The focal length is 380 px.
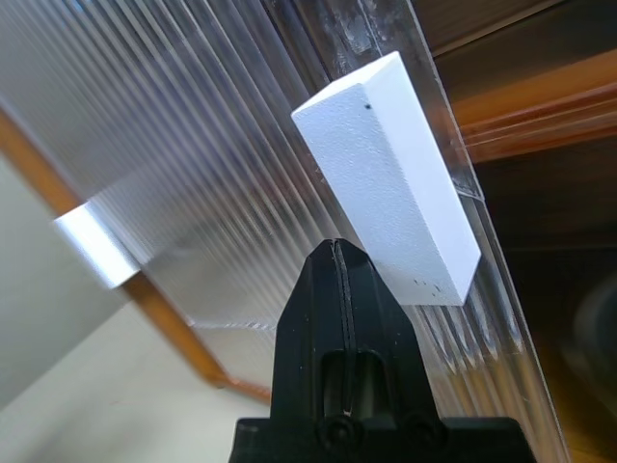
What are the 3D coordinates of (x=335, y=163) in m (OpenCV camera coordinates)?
(0.007, -0.015, 0.084)

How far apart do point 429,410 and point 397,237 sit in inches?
1.48

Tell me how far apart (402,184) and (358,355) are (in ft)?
0.117

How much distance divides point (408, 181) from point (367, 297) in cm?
2.6

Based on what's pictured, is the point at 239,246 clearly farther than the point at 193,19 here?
Yes

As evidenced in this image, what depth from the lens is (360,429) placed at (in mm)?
60

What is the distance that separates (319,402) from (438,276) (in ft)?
0.138

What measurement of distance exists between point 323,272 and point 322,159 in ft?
0.085

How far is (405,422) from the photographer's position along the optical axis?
0.061 meters

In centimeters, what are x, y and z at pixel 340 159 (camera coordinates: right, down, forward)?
(0.8, -1.6, 8.3)

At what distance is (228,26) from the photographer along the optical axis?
0.398ft

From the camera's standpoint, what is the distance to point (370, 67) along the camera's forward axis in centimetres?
7.9

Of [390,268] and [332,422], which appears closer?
[332,422]

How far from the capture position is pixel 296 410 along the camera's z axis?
0.063 metres

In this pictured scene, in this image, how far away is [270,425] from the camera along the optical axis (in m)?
0.061

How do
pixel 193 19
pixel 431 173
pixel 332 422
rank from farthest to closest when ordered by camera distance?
pixel 193 19
pixel 431 173
pixel 332 422

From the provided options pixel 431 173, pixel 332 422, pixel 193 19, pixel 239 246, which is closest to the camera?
pixel 332 422

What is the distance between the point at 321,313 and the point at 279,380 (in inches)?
0.63

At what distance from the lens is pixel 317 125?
0.081 meters

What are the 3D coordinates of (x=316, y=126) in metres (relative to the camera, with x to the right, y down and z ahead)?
(0.003, -0.022, 0.082)

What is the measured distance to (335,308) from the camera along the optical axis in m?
0.078

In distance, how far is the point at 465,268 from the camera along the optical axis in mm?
91

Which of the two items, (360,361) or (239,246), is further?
(239,246)
